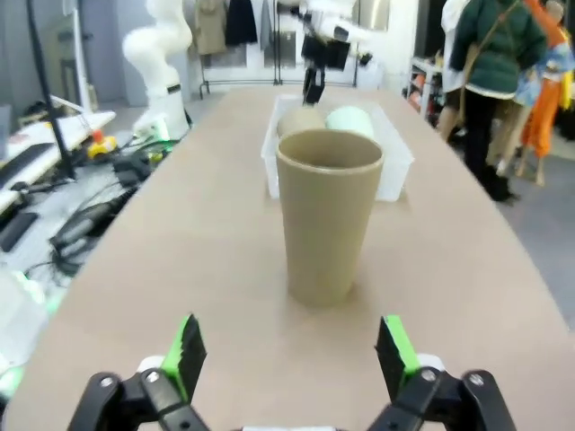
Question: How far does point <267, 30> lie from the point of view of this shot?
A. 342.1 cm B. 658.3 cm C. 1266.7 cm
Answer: A

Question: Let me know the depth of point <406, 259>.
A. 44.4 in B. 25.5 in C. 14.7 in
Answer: C

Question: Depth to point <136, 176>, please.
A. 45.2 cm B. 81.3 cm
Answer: B

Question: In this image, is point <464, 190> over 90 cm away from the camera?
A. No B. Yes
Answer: A

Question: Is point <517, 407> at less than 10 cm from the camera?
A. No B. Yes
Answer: A

